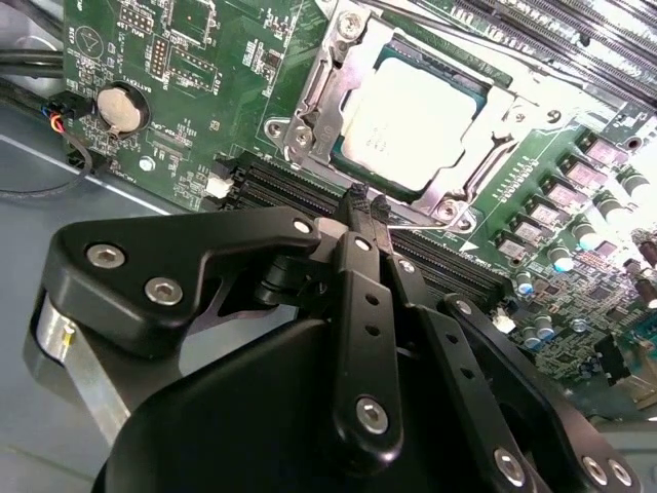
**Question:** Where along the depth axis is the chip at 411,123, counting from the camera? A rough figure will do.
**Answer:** 15 centimeters.

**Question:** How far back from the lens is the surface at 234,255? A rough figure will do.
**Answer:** 9 centimeters.

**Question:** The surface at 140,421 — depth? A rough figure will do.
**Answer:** 5 centimeters.

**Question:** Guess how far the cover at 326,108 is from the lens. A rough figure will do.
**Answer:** 16 centimeters.

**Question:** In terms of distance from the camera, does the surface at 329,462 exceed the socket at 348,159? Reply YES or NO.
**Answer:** NO.

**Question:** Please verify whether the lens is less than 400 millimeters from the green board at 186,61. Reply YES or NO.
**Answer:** YES.

